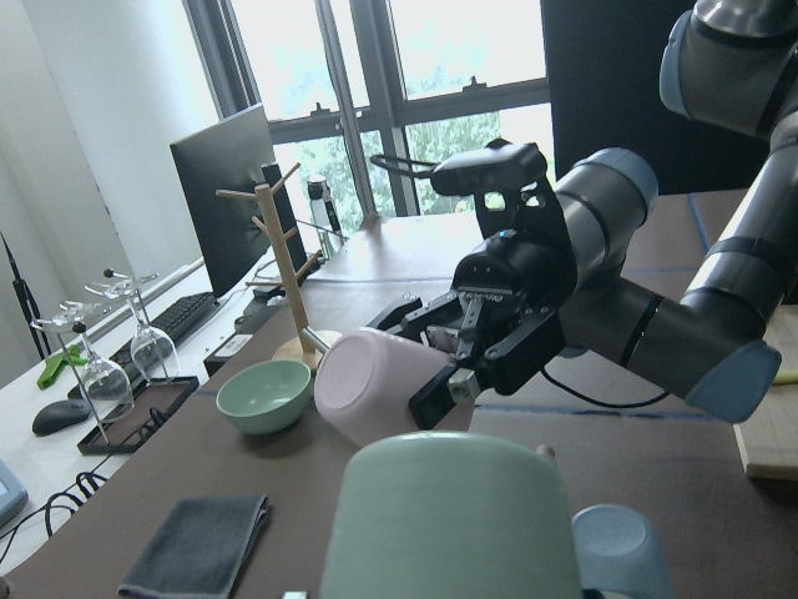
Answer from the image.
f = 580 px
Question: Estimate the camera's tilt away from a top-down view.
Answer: 65°

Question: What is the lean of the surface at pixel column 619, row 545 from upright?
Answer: 86°

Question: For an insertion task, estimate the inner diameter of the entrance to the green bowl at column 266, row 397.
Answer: 12.4 centimetres

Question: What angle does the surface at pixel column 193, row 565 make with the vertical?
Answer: 88°

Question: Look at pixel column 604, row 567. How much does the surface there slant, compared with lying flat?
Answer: 27°

